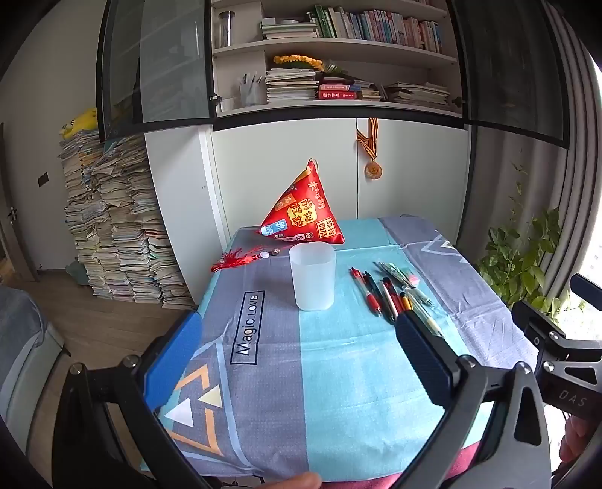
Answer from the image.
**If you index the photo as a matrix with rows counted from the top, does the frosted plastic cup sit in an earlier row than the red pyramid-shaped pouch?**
no

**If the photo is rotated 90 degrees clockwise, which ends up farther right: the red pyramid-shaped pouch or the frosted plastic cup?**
the red pyramid-shaped pouch

